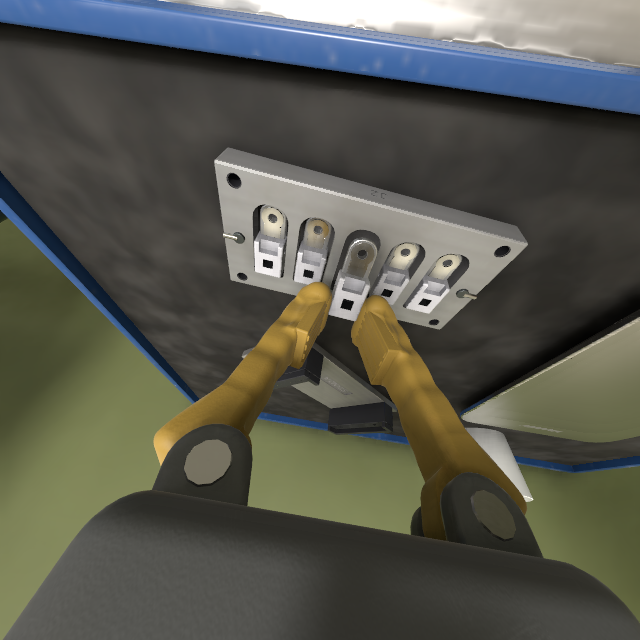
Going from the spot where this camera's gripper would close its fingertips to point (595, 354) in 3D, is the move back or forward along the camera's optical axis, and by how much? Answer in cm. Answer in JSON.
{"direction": "forward", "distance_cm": 2.6}

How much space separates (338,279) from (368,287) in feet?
0.05

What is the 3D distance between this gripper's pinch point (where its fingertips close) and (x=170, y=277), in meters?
0.14

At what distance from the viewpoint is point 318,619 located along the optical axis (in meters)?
0.03

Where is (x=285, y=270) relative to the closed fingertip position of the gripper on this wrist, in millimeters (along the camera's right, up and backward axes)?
(-32, 25, -9)

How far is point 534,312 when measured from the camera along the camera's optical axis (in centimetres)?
16.4

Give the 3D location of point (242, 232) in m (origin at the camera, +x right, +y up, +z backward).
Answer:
(-0.040, 0.046, -0.127)

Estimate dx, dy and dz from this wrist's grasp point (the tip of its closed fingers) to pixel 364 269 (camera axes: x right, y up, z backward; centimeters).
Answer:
(1.0, 2.0, 1.5)

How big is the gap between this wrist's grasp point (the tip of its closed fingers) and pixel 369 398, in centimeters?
19.7

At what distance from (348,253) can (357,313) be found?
0.03m

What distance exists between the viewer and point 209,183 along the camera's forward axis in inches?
4.96

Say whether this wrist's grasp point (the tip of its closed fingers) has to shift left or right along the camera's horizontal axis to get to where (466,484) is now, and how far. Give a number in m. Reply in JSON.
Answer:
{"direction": "right", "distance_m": 0.023}

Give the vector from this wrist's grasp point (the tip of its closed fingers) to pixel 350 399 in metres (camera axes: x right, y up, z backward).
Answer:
(0.026, -0.105, -0.174)

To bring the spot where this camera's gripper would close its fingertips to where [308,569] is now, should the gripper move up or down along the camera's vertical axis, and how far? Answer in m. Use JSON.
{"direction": "down", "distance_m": 0.038}

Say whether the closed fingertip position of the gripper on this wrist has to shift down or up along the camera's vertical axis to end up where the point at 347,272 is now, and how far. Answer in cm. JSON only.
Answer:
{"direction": "up", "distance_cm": 1.9}

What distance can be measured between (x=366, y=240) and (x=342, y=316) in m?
0.04

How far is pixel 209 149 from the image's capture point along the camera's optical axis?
0.11m

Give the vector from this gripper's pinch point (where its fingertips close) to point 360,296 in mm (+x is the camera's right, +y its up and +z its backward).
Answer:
(8, 7, 15)

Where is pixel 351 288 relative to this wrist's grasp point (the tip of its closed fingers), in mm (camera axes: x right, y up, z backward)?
(4, 11, 13)

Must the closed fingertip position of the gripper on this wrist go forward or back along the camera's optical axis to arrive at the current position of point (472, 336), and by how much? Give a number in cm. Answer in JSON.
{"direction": "forward", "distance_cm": 5.7}
